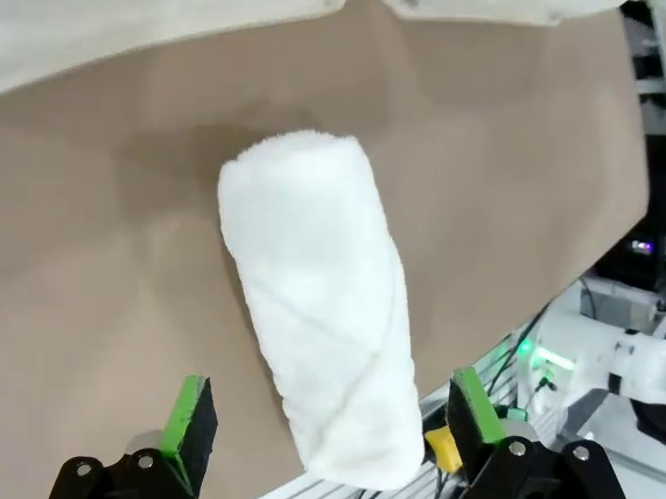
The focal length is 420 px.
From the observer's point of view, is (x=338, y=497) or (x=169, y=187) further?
(x=338, y=497)

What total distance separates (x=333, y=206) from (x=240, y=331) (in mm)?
110

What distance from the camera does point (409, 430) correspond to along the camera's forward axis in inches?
9.26

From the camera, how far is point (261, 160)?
20.0cm

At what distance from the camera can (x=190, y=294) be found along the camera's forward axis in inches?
9.38

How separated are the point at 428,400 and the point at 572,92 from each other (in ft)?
1.492

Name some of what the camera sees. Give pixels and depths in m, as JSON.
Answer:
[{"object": "white towel", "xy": [320, 306], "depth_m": 0.202}]

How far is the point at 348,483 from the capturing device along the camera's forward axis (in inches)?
9.44

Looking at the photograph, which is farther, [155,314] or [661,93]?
[661,93]

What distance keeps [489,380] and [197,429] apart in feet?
2.026

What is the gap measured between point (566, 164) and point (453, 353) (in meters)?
0.262

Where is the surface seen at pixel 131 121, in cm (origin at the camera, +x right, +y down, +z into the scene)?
(-11.2, -7.2, 21.0)

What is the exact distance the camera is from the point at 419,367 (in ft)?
1.123

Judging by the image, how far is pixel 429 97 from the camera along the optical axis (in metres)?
0.316

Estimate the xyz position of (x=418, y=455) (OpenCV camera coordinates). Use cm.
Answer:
(5.5, 13.1, 24.5)

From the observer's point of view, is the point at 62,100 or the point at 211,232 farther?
the point at 211,232

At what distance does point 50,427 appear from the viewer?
0.197 metres

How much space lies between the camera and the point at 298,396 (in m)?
0.228
